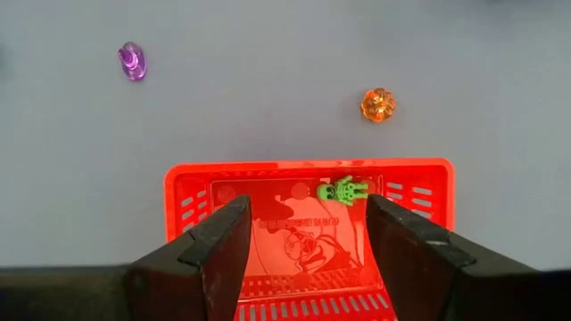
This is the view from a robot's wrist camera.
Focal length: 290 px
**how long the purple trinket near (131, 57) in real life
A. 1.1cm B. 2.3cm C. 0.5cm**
B. 2.3cm

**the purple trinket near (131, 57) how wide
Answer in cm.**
1.5cm

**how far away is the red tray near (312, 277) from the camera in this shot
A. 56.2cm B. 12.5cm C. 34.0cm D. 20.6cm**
D. 20.6cm

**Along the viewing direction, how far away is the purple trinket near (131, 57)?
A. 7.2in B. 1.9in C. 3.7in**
A. 7.2in

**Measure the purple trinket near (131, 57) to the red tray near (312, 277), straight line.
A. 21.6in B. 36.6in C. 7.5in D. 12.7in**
C. 7.5in

